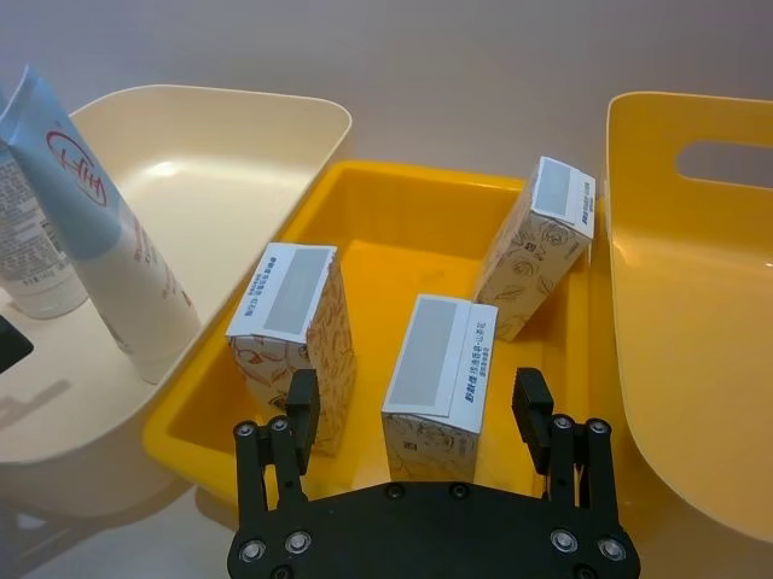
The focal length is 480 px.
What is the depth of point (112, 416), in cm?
28.5
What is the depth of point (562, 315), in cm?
25.5
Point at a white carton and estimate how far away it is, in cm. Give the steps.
Position in the image: (436, 397)
Opposite edges: (390, 384), (485, 397)
Size in the image = √((485 - 390)² + (397 - 384)²) = 96 px
Physical size ≈ 3.4 cm
Distance from the camera = focal length · physical size / size in the image = 480 · 3.4 / 96 = 17.0 cm
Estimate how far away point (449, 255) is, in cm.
37.2
